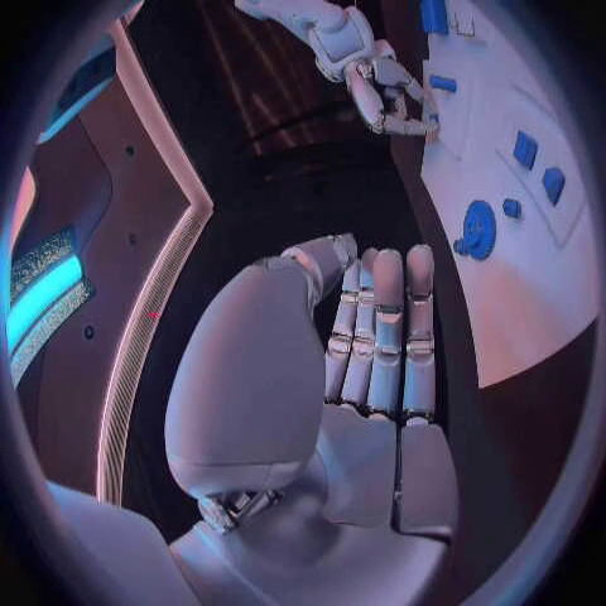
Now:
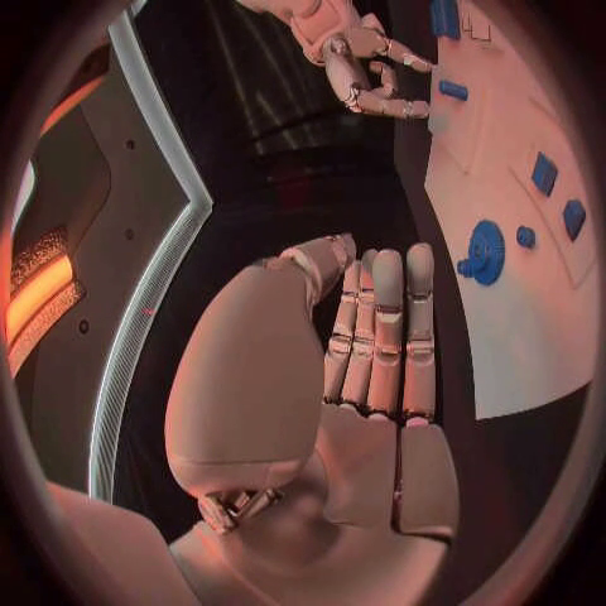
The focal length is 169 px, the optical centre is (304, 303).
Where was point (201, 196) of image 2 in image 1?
[201, 198]
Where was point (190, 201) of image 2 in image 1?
[190, 204]
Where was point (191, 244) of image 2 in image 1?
[192, 246]
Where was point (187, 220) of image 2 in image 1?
[189, 222]
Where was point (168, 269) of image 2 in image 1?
[171, 272]
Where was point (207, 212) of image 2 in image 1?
[208, 214]
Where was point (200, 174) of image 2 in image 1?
[199, 177]
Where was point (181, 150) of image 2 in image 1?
[180, 154]
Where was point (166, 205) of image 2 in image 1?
[166, 209]
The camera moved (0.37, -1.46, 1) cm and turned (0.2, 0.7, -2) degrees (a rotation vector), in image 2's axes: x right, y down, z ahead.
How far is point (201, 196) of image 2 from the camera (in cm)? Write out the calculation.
Match in image 1: (201, 198)
Lens distortion: too large to triangulate
Depth ~ 124.1 cm
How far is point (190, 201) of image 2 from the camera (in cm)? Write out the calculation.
Match in image 1: (190, 204)
Lens distortion: too large to triangulate
Depth ~ 117.9 cm
